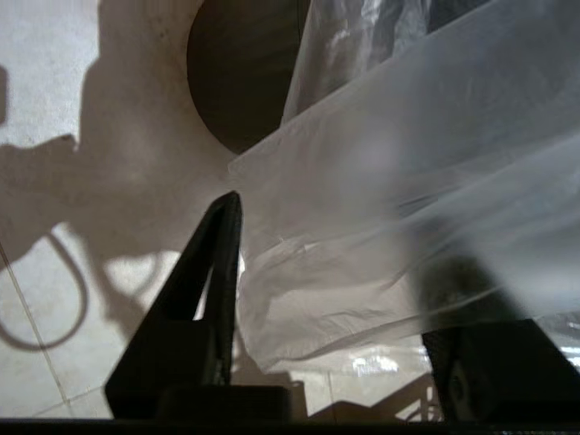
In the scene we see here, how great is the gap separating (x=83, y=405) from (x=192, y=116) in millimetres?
323

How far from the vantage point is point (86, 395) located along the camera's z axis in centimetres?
39.6

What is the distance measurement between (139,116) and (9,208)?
0.14 meters

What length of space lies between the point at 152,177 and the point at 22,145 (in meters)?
0.11

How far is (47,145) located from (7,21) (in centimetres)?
9.9

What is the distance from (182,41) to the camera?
1.243ft

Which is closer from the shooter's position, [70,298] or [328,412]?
[70,298]

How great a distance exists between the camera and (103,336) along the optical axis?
392 mm

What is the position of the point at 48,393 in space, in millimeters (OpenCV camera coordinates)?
(-241, 174, 376)

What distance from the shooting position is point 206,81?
1.208 ft

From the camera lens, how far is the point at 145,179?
1.262ft

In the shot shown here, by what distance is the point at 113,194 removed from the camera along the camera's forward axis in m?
0.37

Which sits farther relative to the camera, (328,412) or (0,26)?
(328,412)

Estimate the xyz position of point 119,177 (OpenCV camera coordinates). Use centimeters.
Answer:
(-16.6, -3.8, 37.2)

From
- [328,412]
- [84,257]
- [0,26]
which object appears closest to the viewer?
[0,26]

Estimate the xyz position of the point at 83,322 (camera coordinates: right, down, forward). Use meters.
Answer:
(-0.206, 0.105, 0.380)

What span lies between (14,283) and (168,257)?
5.43 inches

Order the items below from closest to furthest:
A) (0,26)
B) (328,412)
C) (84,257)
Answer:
(0,26) < (84,257) < (328,412)

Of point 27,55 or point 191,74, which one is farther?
point 191,74

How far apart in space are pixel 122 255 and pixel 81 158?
10.1 cm

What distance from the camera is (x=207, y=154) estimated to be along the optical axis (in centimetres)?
41.1

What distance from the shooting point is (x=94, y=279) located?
37.7cm

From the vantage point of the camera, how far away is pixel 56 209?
1.148 ft
